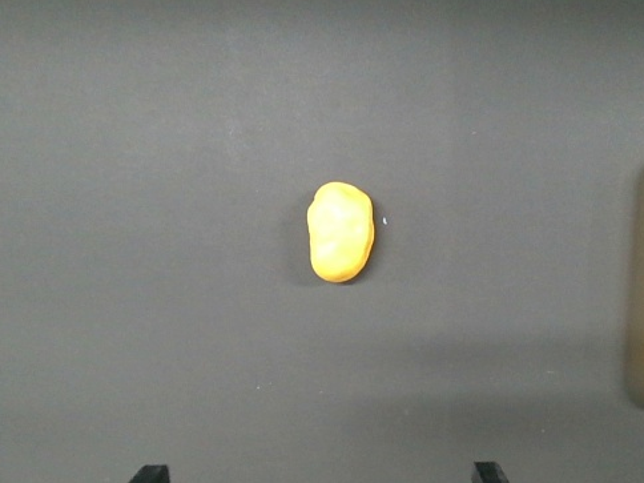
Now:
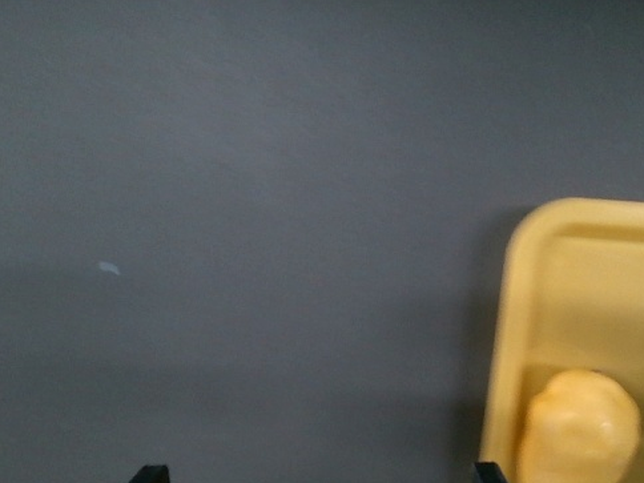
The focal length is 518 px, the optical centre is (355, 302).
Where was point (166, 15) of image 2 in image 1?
[436, 53]
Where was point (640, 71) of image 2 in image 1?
out of view
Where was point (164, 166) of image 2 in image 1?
[434, 152]
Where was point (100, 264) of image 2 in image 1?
[388, 222]
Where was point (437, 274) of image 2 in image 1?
[619, 207]
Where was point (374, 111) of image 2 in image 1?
[574, 105]
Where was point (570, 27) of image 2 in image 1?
out of view
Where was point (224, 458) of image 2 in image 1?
[476, 352]
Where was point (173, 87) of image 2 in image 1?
[441, 99]
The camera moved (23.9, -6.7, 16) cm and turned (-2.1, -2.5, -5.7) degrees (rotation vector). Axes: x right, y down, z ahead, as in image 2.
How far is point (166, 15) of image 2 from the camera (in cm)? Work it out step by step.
Match in image 1: (436, 53)
Lens distortion: small
Without the rotation = (436, 53) rotated by (2.1, 2.5, 5.7) degrees = (487, 38)
Parallax in x = 487 − 166 = 321 px
Pixels from centre = 487 − 355 = 132 px
Depth = (focal length × move right − pixels from centre × move ahead) / parallax = (518 × 23.9 − 132 × 16) / 321 = (12380.2 − 2112) / 321 = 10268.2 / 321 = 32.0 cm
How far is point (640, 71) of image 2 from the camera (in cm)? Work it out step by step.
Match in image 1: out of view, so can't triangulate
Estimated depth ≈ 29.7 cm
